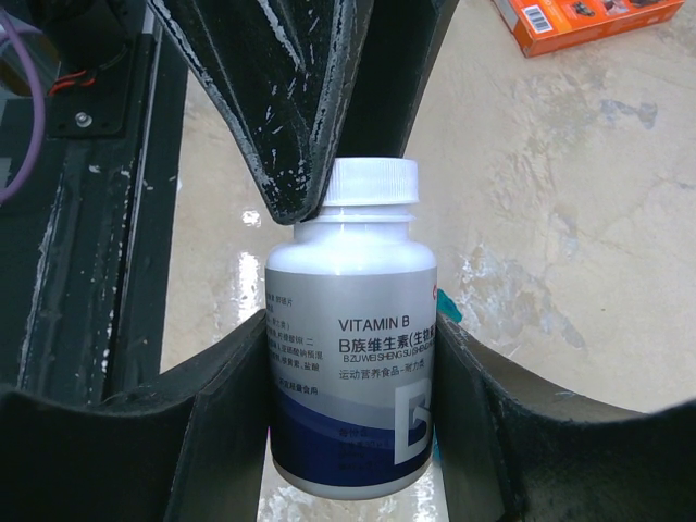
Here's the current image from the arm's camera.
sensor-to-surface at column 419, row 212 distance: 15 in
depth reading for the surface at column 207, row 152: 16 in
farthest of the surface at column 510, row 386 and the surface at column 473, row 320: the surface at column 473, row 320
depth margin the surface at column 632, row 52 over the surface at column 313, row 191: 13 in
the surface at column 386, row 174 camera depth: 4 in
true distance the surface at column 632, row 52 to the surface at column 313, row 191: 20 in
